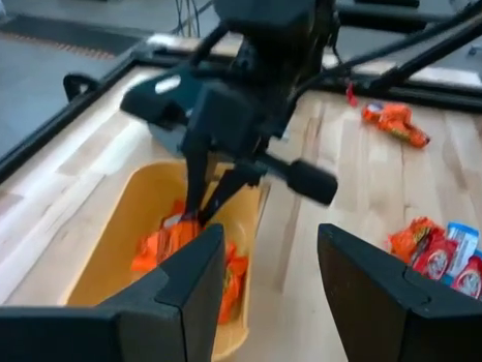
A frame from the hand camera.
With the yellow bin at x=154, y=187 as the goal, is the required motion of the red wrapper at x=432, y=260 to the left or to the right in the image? left
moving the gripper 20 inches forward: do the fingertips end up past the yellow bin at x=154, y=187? Yes.
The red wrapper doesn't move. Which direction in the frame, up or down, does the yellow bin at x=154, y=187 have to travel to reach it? down
